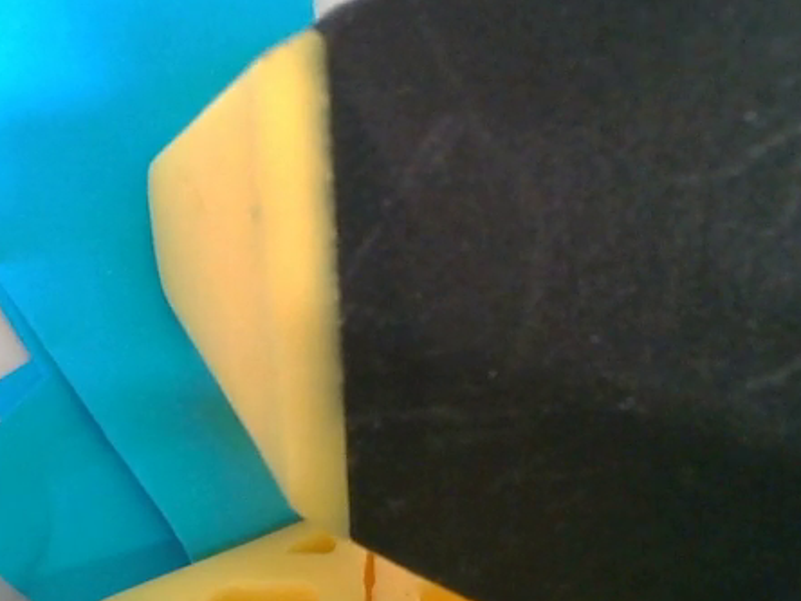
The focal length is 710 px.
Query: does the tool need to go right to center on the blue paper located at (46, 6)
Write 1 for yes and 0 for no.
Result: 0
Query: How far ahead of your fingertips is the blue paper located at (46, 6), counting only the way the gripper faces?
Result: Around 0.4in forward.
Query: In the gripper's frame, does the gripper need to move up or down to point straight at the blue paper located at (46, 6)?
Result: It's up.
